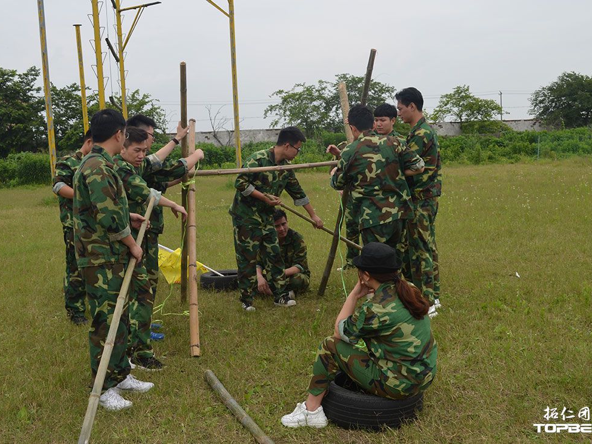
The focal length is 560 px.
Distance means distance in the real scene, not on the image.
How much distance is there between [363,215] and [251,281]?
73.1 inches

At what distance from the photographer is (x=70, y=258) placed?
655 cm

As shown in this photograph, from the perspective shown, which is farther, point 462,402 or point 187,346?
point 187,346

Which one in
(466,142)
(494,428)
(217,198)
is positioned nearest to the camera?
(494,428)

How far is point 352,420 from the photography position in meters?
4.07

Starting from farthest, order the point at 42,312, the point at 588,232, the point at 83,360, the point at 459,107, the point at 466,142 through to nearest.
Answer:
the point at 459,107 → the point at 466,142 → the point at 588,232 → the point at 42,312 → the point at 83,360

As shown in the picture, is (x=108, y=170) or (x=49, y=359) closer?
(x=108, y=170)

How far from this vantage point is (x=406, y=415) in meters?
4.10

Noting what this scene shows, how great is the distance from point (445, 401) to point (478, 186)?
47.4 ft

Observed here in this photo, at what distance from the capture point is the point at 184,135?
594cm

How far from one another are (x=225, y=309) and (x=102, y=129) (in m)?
3.30

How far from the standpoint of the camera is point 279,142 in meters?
6.91

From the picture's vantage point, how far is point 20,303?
24.0ft

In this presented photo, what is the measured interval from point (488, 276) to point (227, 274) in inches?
146

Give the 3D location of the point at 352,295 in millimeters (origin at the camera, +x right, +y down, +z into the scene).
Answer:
(430, 560, 4286)

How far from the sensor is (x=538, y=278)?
24.9ft

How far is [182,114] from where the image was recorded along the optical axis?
598 centimetres

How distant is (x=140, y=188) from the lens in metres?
5.02

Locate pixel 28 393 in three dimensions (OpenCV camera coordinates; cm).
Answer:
(-228, 146, 475)

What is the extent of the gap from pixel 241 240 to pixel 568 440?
424cm

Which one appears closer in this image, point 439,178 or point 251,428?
point 251,428

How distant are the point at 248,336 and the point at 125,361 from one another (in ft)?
5.87

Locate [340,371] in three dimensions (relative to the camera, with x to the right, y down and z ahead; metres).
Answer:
(0.34, 1.12, 4.26)
